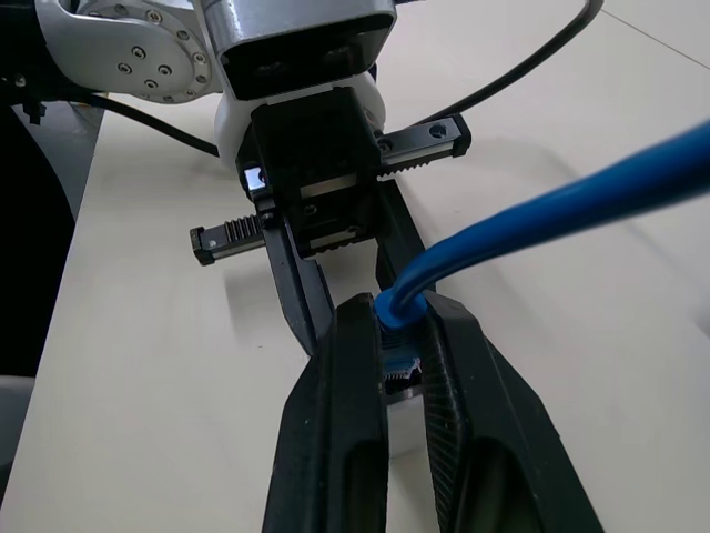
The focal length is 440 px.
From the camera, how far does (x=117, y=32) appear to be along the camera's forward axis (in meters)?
0.180

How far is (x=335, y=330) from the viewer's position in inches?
2.98

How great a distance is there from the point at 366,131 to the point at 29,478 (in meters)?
0.164

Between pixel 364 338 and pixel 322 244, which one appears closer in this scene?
pixel 364 338

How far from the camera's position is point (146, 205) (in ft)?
0.763

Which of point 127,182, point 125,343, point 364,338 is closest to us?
point 364,338

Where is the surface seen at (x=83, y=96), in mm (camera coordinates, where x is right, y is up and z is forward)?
(-128, 81, 208)

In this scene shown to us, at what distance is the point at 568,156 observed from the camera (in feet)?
0.760

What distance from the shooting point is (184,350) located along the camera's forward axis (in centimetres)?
17.5

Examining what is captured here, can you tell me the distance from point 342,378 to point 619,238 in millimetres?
184

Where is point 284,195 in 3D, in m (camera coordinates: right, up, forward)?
(-0.019, 0.021, 0.131)

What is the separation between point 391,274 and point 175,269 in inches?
4.51

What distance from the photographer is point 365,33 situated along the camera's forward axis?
0.344 feet

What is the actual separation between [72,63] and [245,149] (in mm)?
110

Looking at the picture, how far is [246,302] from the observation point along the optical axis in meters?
0.185

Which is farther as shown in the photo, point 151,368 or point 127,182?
point 127,182

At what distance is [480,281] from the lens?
18.9 cm
